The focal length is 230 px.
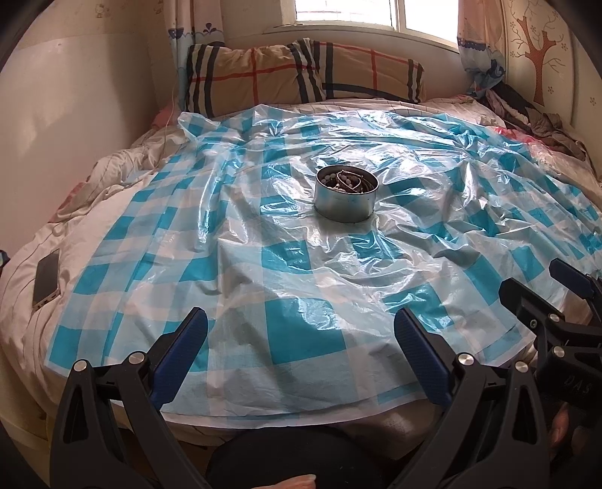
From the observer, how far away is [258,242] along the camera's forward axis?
29.9cm

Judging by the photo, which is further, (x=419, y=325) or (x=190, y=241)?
(x=190, y=241)

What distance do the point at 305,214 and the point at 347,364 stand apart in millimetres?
234

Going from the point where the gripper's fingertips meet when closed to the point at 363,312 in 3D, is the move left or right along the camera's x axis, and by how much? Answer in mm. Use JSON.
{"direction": "right", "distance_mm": 56}

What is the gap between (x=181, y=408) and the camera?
135 millimetres

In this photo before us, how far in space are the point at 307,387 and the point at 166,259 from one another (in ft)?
0.821

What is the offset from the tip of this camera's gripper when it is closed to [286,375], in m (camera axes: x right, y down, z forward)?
(-0.009, 0.062, 0.022)

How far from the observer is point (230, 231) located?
301 millimetres

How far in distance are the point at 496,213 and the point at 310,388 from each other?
397 mm

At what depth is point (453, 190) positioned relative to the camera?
1.069 ft

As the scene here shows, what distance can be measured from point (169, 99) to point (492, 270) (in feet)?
4.851

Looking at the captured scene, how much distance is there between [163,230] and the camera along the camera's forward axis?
0.320m

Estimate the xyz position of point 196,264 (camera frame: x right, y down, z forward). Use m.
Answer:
(-0.133, 0.026, 0.279)

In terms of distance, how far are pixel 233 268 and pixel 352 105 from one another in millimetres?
895

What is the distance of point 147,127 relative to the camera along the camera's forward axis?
0.911 metres

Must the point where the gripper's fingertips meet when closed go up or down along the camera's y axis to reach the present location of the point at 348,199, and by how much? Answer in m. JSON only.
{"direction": "up", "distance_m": 0.097}

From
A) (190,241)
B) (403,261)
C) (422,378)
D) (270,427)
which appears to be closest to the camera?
(422,378)

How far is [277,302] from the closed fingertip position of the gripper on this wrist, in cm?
6.6

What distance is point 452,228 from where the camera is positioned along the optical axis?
0.300m

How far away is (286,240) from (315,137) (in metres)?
0.462

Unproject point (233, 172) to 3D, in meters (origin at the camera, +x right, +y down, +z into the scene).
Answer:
(-0.142, -0.157, 0.472)

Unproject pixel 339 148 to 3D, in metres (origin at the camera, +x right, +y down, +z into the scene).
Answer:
(0.090, -0.216, 0.483)

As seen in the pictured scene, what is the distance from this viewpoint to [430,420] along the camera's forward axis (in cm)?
11.8

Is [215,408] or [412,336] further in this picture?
[215,408]

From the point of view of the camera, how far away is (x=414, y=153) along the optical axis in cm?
45.8

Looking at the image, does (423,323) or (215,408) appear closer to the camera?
(215,408)

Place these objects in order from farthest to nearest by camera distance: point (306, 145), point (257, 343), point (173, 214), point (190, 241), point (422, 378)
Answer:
point (306, 145), point (173, 214), point (190, 241), point (257, 343), point (422, 378)
